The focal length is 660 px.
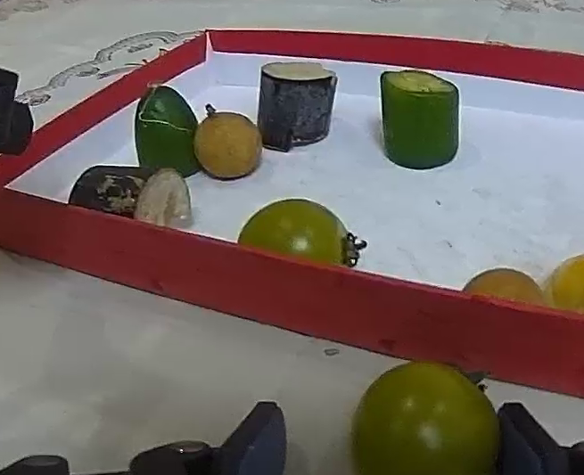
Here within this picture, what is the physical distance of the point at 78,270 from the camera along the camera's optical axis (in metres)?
0.25

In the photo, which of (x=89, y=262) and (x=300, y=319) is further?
(x=89, y=262)

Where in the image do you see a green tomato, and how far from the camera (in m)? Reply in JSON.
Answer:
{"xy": [425, 438], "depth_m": 0.131}

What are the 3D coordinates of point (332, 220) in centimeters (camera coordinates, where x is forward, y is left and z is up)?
(20.4, -1.2, 0.5)

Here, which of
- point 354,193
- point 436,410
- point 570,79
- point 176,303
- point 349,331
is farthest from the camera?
point 570,79

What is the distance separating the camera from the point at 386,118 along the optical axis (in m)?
0.28

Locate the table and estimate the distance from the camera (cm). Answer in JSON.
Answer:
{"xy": [53, 351], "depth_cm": 21.2}

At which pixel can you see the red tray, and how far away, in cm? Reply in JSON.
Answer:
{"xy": [410, 320], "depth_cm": 17.6}

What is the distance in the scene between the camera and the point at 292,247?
0.20 meters

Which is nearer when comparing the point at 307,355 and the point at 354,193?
the point at 307,355

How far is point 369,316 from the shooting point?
0.18 m

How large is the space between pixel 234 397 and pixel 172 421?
19 mm

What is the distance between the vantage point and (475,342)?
171 mm

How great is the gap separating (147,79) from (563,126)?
0.709ft

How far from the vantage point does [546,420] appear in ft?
0.54

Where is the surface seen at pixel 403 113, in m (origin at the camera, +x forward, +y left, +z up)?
(0.271, -0.046, 0.052)

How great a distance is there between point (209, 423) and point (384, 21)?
0.39 metres

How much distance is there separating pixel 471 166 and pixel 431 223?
4.7cm

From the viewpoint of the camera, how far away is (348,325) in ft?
0.62

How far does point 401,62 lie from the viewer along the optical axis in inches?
13.35
